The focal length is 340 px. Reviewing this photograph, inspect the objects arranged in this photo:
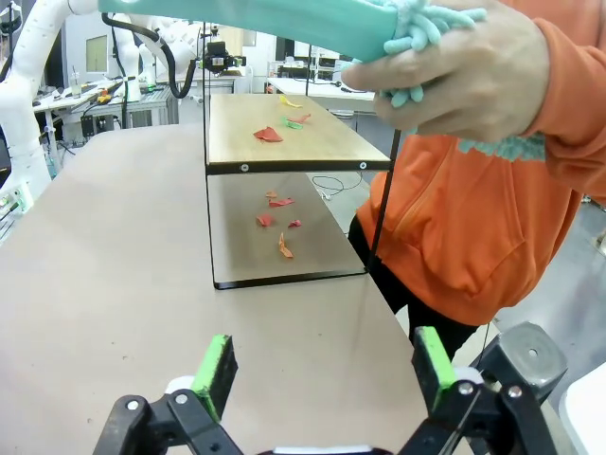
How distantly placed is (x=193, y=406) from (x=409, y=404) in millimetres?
268

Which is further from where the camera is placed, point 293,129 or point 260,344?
point 293,129

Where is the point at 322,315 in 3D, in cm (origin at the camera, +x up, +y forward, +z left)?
(-9.1, 38.5, -2.4)

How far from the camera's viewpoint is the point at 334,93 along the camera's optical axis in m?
1.714

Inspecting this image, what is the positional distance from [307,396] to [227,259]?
0.230m

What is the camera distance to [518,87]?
0.530ft

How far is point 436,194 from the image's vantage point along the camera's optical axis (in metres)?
0.568

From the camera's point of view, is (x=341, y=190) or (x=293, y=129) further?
(x=341, y=190)

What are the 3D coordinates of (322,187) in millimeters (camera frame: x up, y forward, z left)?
(397, 2756, -173)

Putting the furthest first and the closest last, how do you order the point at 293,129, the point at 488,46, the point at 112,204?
the point at 112,204 > the point at 293,129 > the point at 488,46

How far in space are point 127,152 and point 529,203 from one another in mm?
899

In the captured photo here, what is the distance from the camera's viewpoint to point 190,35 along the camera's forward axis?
2.652 ft

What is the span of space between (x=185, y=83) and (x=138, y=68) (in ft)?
5.176

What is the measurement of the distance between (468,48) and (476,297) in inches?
19.99

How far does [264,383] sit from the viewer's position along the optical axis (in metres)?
0.303

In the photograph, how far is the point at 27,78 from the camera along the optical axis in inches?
24.13

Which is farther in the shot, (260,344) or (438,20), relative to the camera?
(260,344)

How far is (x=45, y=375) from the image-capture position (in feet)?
0.863

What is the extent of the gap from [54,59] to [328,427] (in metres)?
4.878

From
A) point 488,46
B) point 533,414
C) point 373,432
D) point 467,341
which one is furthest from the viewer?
point 467,341

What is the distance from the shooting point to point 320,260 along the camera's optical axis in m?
0.475

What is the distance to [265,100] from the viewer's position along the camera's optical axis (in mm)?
613

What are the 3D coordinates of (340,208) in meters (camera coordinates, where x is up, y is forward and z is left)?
(0.209, 2.532, -0.293)
